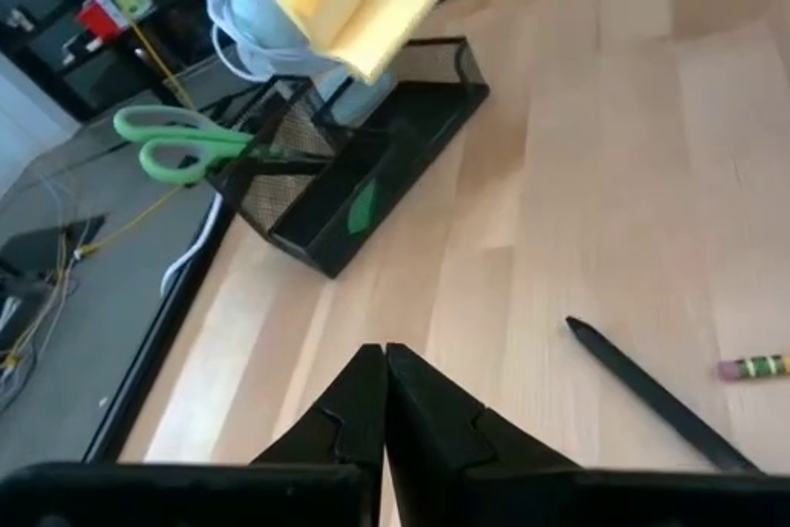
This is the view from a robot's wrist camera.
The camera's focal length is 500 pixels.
[request] As seen in the frame, on which horizontal side of the black pen at column 709, row 443 are the fingertips?
[reply] left
[request] Moving left or right — which one takes the gripper away from the yellow pencil at column 740, row 366?
[reply] left
[request] Give the sideways direction in the photo in which the green-handled scissors at column 189, row 137 must be moved to align with the gripper.
[reply] right
[request] Moving left or right — which one takes the gripper toward the black organizer at column 319, row 204?
[reply] left
